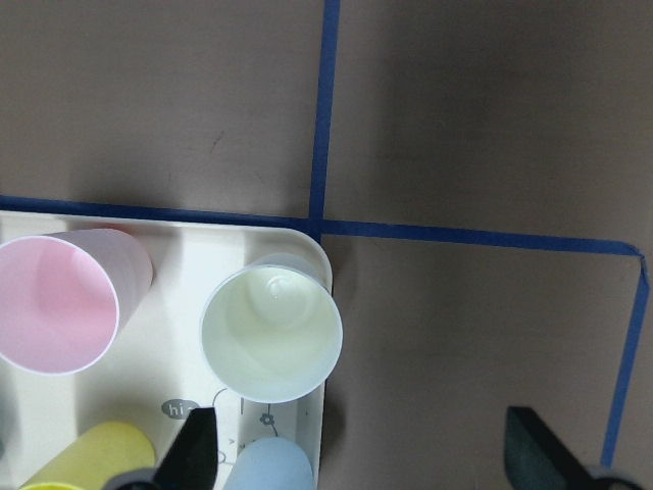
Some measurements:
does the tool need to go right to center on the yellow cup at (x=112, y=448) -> No.
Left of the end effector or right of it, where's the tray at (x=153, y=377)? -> Left, judging by the image.
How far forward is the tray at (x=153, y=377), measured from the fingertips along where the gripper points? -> About 17.7 cm along the axis.
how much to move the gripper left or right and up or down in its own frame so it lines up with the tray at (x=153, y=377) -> The alignment correction needed for the tray at (x=153, y=377) in gripper coordinates is 14.1 cm to the left and 5.8 cm down.
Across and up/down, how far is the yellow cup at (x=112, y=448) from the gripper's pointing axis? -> Shift 15.6 cm to the left and 9.2 cm down.
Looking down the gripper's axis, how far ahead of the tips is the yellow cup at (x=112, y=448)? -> Looks like 14.0 cm.
